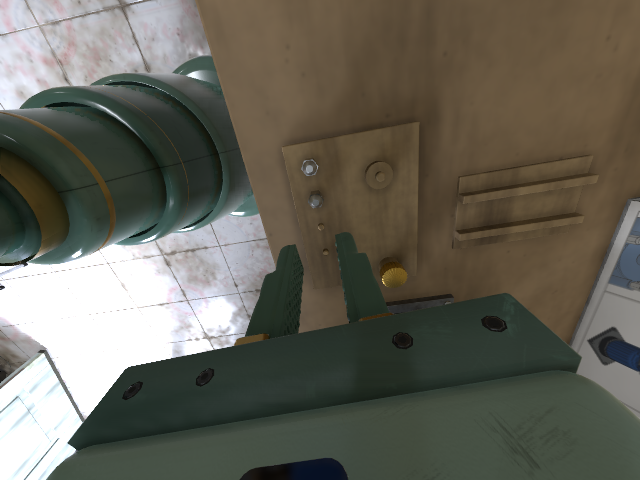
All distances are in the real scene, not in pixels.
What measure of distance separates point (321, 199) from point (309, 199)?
0.037ft

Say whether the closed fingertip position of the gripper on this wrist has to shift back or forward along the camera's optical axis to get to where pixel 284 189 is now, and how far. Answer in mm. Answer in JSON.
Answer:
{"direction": "forward", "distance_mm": 79}

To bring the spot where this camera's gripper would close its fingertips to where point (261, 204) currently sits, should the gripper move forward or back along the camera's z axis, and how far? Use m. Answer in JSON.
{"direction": "forward", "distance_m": 0.086}

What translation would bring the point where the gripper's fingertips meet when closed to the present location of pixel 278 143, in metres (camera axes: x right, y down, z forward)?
(-0.037, -0.095, 0.060)

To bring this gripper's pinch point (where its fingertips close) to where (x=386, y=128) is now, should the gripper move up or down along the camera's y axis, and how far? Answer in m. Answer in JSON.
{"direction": "up", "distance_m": 0.103}

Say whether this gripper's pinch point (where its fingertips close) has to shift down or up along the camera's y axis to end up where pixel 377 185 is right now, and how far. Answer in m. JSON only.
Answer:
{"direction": "up", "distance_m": 0.058}

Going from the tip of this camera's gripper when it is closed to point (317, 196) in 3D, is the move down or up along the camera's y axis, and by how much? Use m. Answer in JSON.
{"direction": "up", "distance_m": 0.047}

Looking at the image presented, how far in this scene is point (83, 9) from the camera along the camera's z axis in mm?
770

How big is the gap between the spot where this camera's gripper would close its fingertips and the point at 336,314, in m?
0.18

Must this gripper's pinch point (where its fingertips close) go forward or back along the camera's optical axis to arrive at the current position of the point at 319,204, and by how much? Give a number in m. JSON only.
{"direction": "forward", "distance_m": 0.060}

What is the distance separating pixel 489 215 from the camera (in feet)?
0.79

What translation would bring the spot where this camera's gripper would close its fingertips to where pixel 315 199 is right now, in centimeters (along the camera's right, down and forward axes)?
(-0.3, -4.4, 5.8)

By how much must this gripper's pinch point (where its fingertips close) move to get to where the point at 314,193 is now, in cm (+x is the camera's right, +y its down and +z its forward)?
(-0.4, -5.1, 6.3)

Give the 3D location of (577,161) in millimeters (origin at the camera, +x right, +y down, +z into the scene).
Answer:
(238, -73, 217)

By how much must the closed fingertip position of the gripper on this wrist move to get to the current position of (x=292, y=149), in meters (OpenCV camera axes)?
(-0.024, -0.088, 0.055)

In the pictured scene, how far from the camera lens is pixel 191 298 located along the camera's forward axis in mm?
1308

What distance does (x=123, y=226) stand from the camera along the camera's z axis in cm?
31.8

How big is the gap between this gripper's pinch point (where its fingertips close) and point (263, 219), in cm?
11.3

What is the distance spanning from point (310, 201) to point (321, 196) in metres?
0.01

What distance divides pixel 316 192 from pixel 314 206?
14 mm
